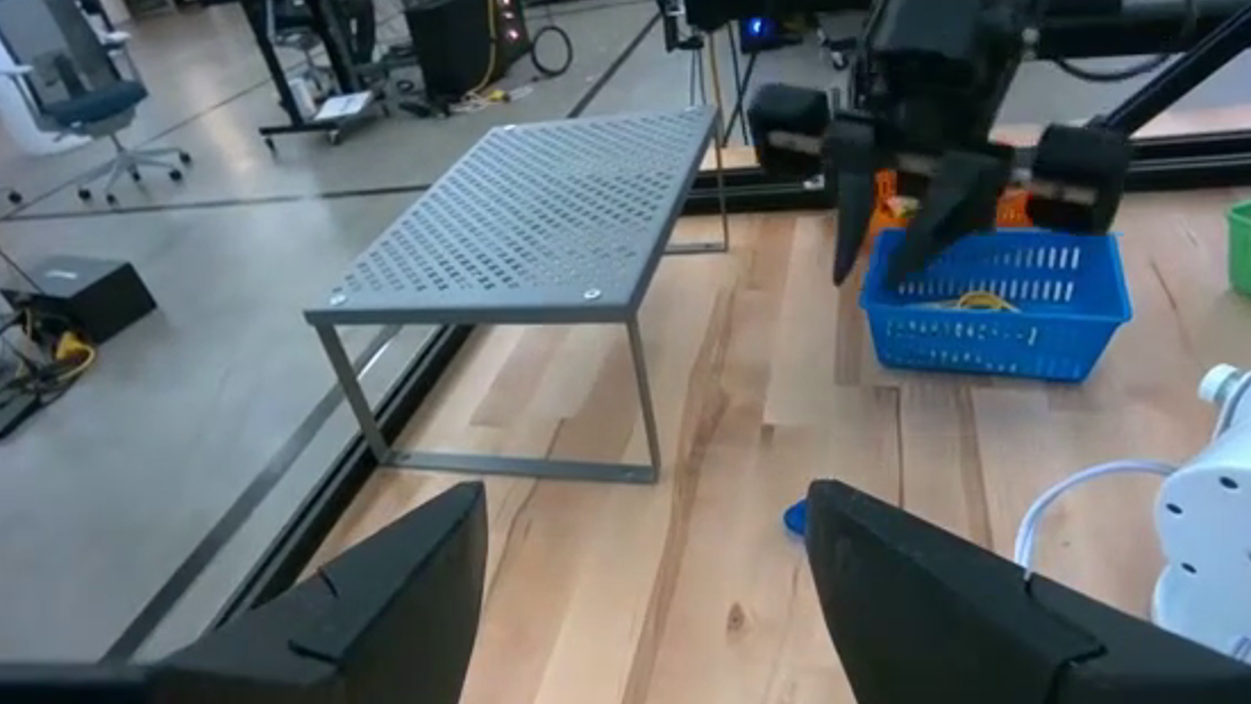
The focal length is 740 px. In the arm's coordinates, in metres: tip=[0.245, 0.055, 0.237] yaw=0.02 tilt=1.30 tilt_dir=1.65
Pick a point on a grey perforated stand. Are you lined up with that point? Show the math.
Grey perforated stand: at (525, 246)
Where the gripper would land if lowered straight down: below the image
Offset right in the image: about -0.077 m
Offset up in the image: about 0.357 m
Image right, in the arm's axes = (cos(yaw), sin(yaw)) = (cos(0.02), sin(0.02)) = (1.000, 0.020)
Image up, in the arm's axes = (-sin(yaw), cos(yaw)) = (-0.020, 1.000)
Move = offset right * image right + offset up * image up = -0.077 * (1.000, 0.020) + 0.357 * (-0.020, 1.000) = (-0.084, 0.355) m
Goal = tip + move = (0.245, 0.055) + (-0.084, 0.355) = (0.161, 0.410) m
Length of the move = sqrt((-0.084)^2 + 0.355^2) = 0.365 m
Lined up (within 0.02 m)? 0.365 >= 0.02, so no
